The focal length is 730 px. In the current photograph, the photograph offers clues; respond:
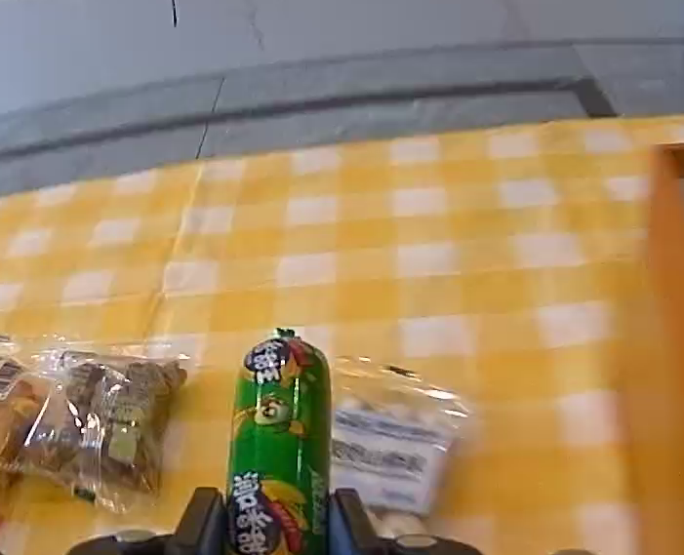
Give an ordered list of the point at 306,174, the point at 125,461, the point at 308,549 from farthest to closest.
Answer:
the point at 306,174, the point at 125,461, the point at 308,549

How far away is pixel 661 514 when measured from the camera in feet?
0.69

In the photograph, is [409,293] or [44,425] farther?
[409,293]

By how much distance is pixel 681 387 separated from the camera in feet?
0.65

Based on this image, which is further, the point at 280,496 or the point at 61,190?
the point at 61,190

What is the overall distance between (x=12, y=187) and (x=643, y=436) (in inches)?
53.71

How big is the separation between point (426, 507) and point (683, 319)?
10.9cm

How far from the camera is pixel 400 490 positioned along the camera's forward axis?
0.25m

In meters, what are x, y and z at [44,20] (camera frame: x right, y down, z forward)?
(-0.649, -0.585, 1.471)

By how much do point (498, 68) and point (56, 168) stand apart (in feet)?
3.00

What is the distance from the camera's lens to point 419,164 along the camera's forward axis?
0.45 meters

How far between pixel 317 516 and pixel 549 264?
10.67 inches

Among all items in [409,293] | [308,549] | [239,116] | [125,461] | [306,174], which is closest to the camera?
[308,549]

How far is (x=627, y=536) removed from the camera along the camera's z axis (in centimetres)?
24.2

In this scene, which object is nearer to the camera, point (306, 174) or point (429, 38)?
point (306, 174)

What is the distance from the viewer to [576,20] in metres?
1.48

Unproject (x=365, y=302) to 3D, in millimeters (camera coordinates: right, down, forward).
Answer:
(11, 12, 358)

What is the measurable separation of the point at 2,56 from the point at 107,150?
43.1cm

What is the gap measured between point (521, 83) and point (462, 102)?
5.62 inches

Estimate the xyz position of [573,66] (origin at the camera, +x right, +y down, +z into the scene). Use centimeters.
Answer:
(47.8, -43.6, 141.6)

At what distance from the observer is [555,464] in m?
0.27

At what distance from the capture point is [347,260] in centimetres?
38.5

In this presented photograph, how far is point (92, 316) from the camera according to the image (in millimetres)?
378
